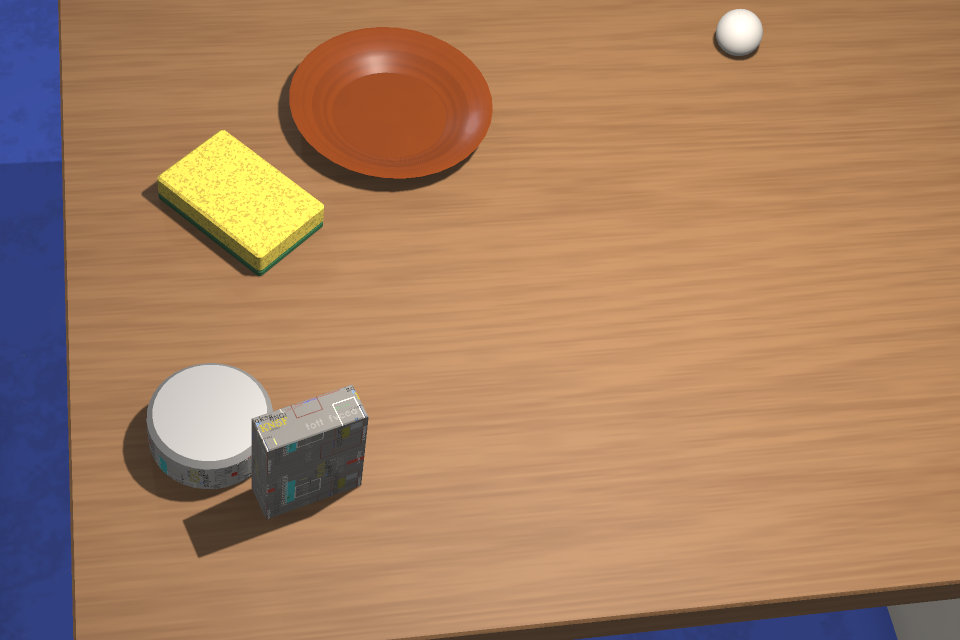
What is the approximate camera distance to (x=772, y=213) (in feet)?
4.314

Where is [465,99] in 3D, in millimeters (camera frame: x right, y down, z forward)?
(-12, -180, 1332)

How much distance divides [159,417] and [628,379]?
1.124ft

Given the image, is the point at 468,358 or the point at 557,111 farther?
the point at 557,111

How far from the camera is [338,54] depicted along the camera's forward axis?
134.1 centimetres

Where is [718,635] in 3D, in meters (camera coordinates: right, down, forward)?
(0.272, 0.360, 1.867)

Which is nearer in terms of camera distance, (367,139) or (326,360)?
(326,360)

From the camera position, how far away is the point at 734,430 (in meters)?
1.191

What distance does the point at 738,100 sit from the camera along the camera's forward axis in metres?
1.383

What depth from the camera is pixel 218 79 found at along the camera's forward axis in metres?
1.331

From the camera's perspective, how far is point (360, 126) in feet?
4.309

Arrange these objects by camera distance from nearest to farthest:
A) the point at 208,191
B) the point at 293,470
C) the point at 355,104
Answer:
the point at 293,470
the point at 208,191
the point at 355,104

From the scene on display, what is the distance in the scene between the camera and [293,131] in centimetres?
130.8

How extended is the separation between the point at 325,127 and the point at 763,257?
1.188 feet

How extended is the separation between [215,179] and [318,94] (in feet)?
0.431

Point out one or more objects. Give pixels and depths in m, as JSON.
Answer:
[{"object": "ball", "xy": [739, 32], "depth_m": 1.383}, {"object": "plate", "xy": [390, 102], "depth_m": 1.332}]

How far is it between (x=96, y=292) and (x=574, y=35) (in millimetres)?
475

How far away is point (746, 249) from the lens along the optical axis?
1.290 metres
